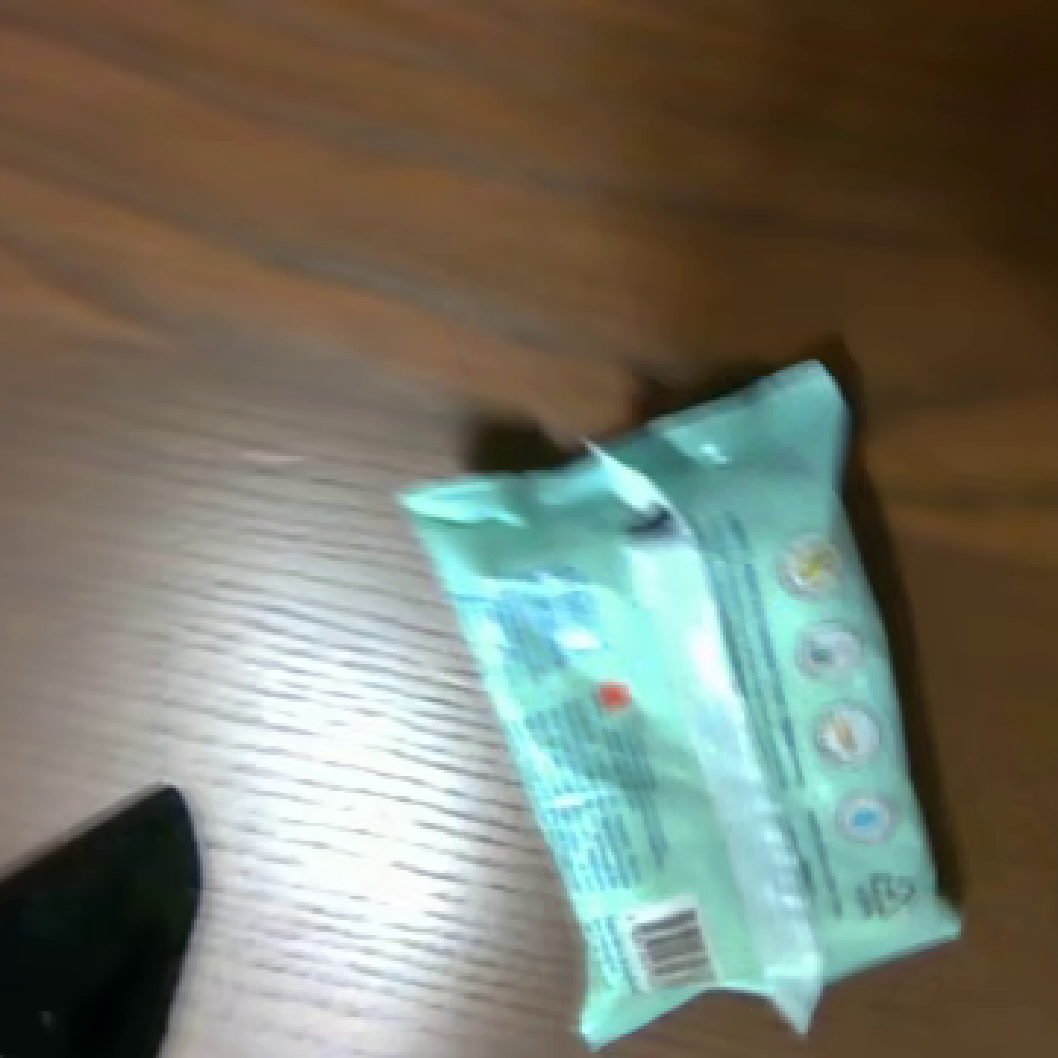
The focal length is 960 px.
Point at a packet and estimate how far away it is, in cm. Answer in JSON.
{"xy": [648, 568], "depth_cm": 16.8}
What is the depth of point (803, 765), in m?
0.178
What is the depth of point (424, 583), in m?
0.201
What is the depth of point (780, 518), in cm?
17.0
